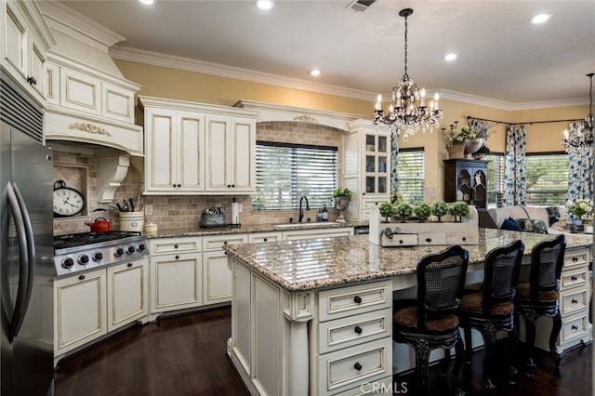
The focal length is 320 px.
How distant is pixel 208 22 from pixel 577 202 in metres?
5.72

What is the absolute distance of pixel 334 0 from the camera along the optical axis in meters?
2.82

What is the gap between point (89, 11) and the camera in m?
2.92

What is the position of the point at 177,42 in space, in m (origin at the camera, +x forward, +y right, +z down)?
(3.57, -1.35, -1.75)

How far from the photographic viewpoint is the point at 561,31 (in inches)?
135

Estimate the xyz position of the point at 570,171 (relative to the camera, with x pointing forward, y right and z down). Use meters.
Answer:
(6.14, 5.28, -0.51)

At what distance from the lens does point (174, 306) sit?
3.46m

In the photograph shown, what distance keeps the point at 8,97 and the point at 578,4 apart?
4.47 meters

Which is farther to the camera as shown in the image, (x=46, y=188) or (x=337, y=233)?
(x=337, y=233)

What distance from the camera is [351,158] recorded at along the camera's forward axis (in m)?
5.05

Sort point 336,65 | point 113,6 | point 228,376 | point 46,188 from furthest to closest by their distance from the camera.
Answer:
point 336,65, point 113,6, point 228,376, point 46,188

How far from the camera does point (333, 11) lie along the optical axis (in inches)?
118

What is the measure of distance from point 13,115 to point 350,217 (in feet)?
13.8

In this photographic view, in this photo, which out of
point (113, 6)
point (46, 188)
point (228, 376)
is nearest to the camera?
point (46, 188)

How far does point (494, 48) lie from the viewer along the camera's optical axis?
3873 mm

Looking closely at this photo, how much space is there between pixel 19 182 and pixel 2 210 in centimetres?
24

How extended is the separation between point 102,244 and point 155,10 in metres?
2.20

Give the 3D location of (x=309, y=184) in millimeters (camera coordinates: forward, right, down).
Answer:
(5035, 185, -214)

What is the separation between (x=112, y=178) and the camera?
336cm

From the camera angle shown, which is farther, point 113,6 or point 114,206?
point 114,206

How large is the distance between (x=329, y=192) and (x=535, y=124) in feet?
15.1

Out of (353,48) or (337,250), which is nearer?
(337,250)

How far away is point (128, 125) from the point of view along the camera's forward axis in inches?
128
